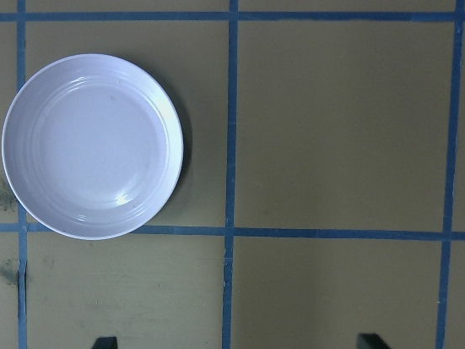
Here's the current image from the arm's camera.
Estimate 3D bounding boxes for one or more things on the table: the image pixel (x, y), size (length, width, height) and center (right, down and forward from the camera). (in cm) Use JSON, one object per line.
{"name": "white plate", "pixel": [92, 145], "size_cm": [19.0, 19.0, 2.4], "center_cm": [-15.0, -2.8, 42.2]}

